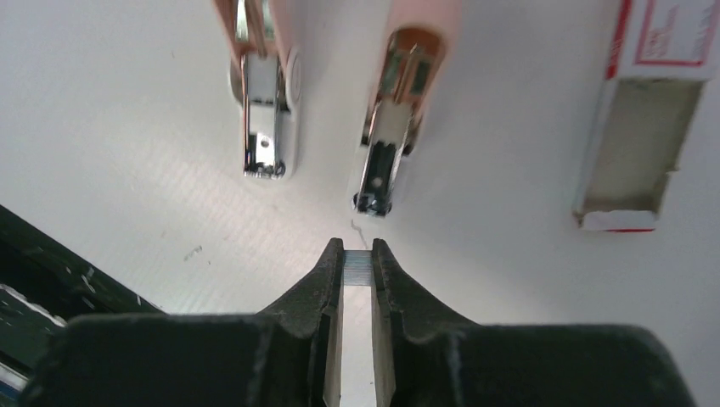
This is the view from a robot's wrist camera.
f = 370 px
Looking at the pink stapler seen at 265,110 and pixel 292,218, the camera sits closer to the pink stapler seen at 265,110.
Depth-wise, of the flat box seen at 641,127 and pixel 564,294, the nearer is the flat box seen at 641,127.
Of pixel 42,289 and pixel 528,132, the one nearer the lens is pixel 528,132.
The camera sees pixel 467,198 at a depth of 18.4 cm.
The direct distance between pixel 564,294 and pixel 42,289 works out to 29.2 cm.
